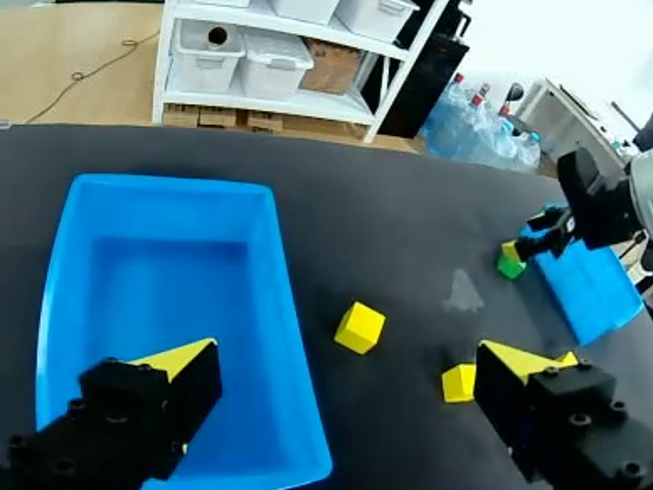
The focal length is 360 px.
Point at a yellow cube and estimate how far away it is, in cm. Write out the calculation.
Position in the image: (361, 325)
Edges: (350, 349), (370, 308)
Apparent span = √((370 - 350)² + (349 - 308)²) = 46 px
True span ≈ 4.0 cm
Depth = focal length · true span / apparent span = 360 · 4.0 / 46 = 31.3 cm
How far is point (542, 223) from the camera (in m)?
0.470
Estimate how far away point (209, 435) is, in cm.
20.7
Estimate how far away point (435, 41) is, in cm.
159.7
